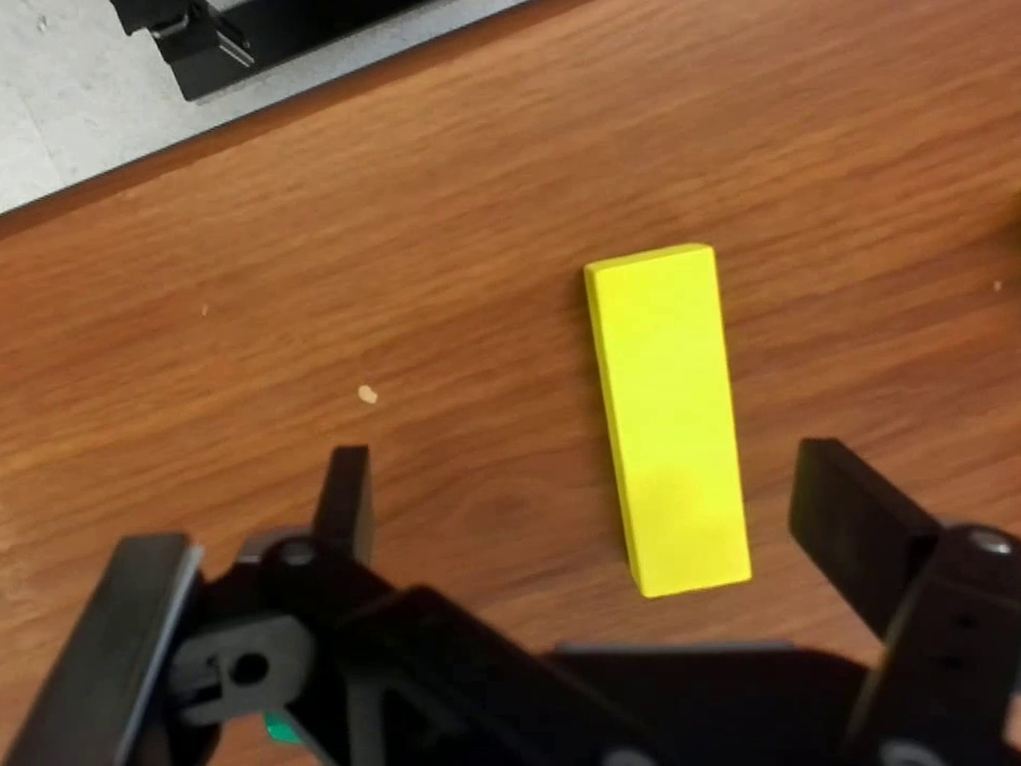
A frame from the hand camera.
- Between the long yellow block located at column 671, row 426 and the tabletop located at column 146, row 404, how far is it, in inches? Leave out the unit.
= 5.6
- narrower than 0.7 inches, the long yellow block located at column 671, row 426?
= No.
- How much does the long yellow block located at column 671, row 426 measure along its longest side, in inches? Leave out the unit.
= 3.6
